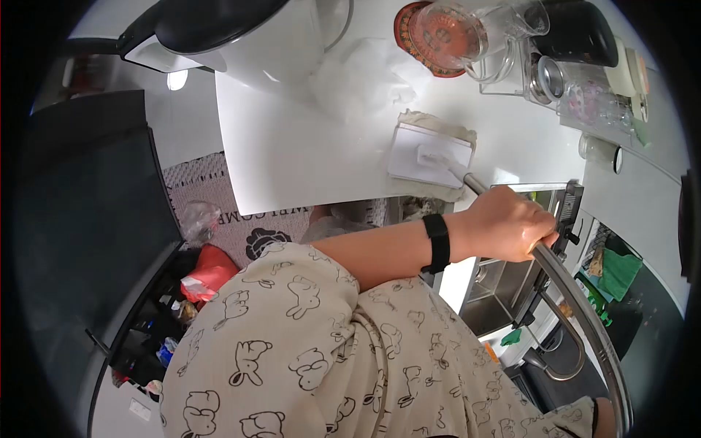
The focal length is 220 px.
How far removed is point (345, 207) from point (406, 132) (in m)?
0.90

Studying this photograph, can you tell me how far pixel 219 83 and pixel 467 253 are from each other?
455 mm

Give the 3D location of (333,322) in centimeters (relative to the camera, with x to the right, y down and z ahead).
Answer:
(-1.3, 6.0, 13.1)

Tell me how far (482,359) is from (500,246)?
145 mm

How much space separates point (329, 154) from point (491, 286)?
0.97m

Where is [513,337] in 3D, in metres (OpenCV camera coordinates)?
(0.815, 0.567, 0.823)

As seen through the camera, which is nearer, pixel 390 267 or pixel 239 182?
pixel 390 267

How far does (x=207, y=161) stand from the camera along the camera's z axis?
1.04 metres

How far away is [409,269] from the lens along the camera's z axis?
238 millimetres

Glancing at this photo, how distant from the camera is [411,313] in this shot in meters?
0.20

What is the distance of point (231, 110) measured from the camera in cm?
29.9

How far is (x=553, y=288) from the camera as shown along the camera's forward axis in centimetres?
62.0

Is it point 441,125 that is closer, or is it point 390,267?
point 390,267

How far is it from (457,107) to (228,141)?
0.42 meters

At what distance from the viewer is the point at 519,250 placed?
177 mm

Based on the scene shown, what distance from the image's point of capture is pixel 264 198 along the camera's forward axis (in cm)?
38.5

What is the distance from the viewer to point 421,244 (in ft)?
0.80

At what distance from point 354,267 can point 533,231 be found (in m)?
0.19

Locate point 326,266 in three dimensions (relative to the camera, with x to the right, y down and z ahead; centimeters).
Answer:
(-2.4, 3.5, 19.4)

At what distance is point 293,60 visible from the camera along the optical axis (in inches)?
10.74
